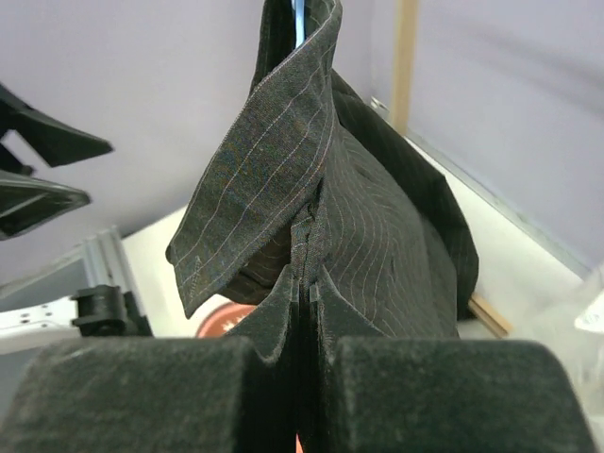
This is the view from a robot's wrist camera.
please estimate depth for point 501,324 0.585 meters
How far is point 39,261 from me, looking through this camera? 0.820 meters
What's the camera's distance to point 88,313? 0.577 meters
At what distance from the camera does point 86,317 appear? 0.570 meters
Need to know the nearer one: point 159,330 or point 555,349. point 555,349
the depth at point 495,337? 0.606 meters
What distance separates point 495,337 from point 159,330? 0.603 meters
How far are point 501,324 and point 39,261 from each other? 0.944 meters
